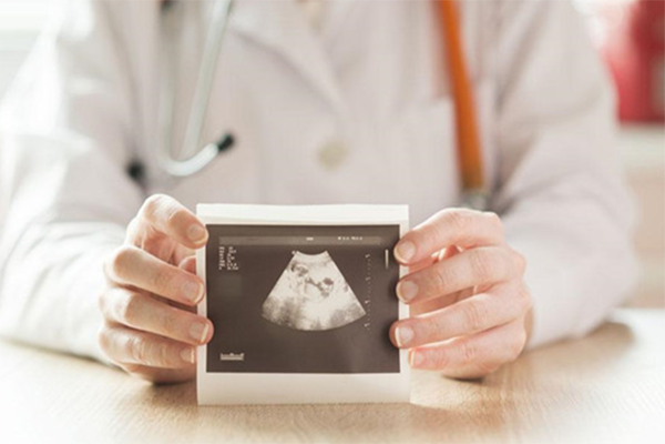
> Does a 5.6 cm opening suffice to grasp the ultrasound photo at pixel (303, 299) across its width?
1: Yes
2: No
2
